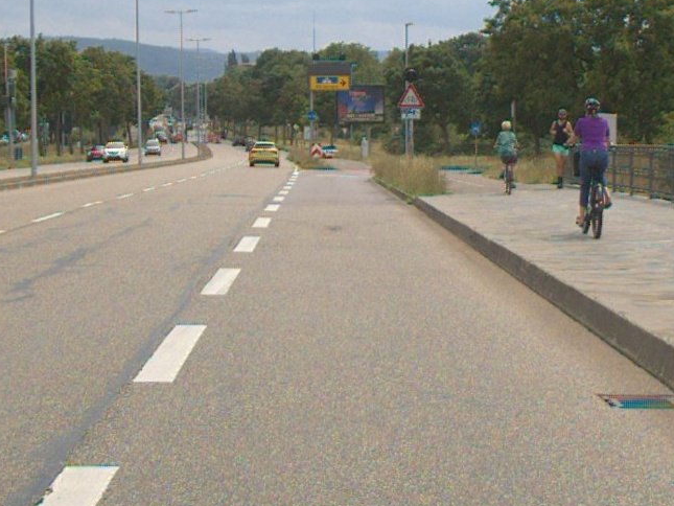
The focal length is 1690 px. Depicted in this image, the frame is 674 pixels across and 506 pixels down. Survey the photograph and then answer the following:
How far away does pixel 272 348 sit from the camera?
487 inches

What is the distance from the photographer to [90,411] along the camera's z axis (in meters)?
9.65

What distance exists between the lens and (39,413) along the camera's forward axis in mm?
9492

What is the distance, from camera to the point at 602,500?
7.42 meters

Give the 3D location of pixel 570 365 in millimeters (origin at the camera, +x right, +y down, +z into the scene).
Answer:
(1589, 728, 11585)

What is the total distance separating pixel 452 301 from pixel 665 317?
3635mm

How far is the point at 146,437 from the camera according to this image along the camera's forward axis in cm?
883

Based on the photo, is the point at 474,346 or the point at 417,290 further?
the point at 417,290

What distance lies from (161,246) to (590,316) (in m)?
9.58

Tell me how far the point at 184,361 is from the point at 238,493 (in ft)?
14.1

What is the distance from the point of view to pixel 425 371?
1125 centimetres

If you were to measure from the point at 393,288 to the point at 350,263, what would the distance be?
3.24 meters

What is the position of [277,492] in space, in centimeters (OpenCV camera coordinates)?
(-26, 99, 746)

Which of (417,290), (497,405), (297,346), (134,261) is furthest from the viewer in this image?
(134,261)

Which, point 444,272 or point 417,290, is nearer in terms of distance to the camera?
point 417,290

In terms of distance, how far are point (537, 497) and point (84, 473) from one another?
2.07 meters

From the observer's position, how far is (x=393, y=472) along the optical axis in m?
8.04

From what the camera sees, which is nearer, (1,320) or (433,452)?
(433,452)

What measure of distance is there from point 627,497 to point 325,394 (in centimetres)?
308

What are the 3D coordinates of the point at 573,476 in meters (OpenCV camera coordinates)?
(1.08, 0.97, 7.81)

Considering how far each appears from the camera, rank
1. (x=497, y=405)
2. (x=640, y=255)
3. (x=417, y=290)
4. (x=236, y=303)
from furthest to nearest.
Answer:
(x=640, y=255), (x=417, y=290), (x=236, y=303), (x=497, y=405)

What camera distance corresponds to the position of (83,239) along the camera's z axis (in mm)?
23196

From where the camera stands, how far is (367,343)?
42.1 ft
